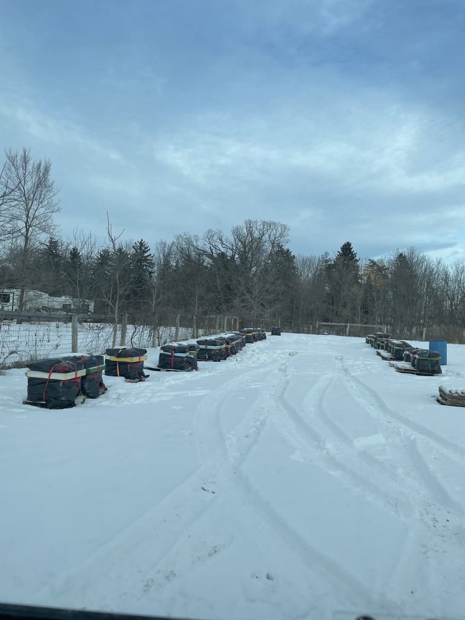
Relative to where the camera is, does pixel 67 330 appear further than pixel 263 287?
No

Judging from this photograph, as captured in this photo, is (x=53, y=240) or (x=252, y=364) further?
(x=53, y=240)

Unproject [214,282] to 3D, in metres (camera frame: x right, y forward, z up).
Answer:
(-2.45, 54.44, 3.65)

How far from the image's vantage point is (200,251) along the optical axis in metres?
56.2

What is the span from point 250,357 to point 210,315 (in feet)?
48.1

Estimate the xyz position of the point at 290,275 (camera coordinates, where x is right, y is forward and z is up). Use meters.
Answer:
(8.82, 61.94, 5.16)

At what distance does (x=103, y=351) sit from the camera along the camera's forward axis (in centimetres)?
1416

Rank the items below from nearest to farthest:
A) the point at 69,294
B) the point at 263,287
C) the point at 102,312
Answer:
the point at 102,312 → the point at 69,294 → the point at 263,287

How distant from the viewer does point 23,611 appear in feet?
6.12

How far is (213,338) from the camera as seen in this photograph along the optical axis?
16.3 m

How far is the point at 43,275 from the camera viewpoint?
23562mm

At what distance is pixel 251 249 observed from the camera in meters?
55.3

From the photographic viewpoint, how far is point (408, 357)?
54.5ft

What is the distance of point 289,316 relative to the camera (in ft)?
202

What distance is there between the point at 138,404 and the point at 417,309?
5056 cm

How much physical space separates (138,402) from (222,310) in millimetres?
41884

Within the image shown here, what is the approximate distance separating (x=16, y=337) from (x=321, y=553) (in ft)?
38.2

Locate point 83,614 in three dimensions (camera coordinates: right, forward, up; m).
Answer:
(-0.65, 1.79, -1.33)

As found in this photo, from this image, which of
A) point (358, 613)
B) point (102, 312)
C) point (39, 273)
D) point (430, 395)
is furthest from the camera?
point (39, 273)

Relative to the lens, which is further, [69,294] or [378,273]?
[378,273]

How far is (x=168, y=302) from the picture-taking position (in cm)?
2761

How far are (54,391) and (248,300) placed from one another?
4703cm

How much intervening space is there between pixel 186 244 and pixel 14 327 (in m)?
45.5
